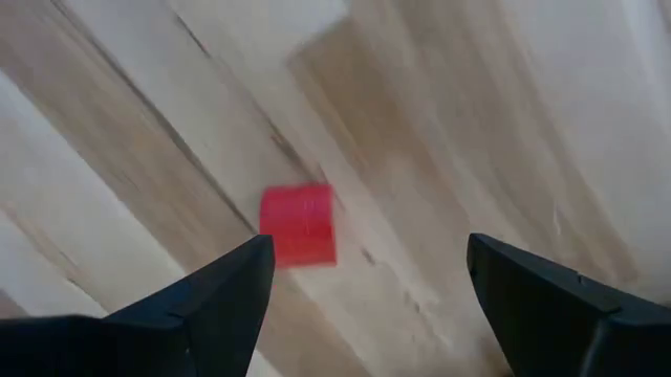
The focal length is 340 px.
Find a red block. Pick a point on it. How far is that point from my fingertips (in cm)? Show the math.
Where the fingertips would meet: pixel (375, 248), depth ≈ 10.9 cm
Red block: pixel (297, 214), depth ≈ 14.3 cm
Ahead = object depth − fingertip depth = 14.3 − 10.9 = 3.4 cm
Right of the fingertips ≈ -2.9 cm
Down from the fingertips ≈ -0.9 cm
Distance = √(ahead² + right² + down²) = √(3.4² + (-2.9)² + (-0.9)²) = 4.6 cm
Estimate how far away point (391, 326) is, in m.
0.180
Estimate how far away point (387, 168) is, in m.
0.151
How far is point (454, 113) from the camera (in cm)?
14.3
